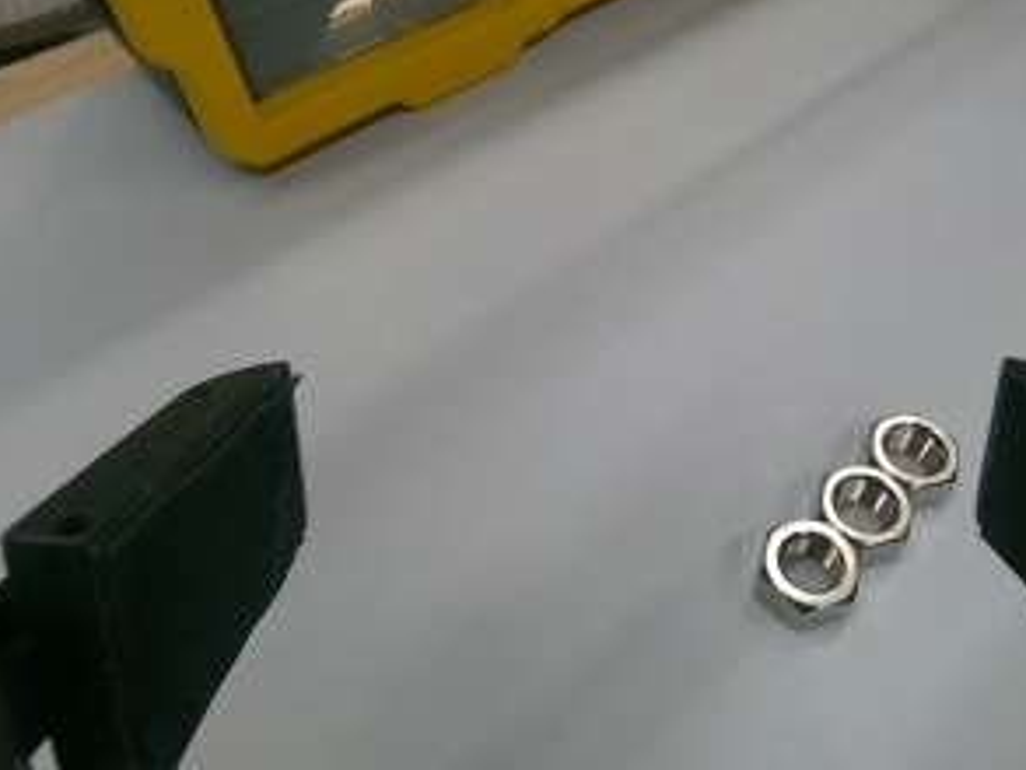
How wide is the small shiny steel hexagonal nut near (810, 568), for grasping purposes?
Approximately 22 millimetres
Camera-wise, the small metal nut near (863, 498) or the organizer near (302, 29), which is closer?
The small metal nut
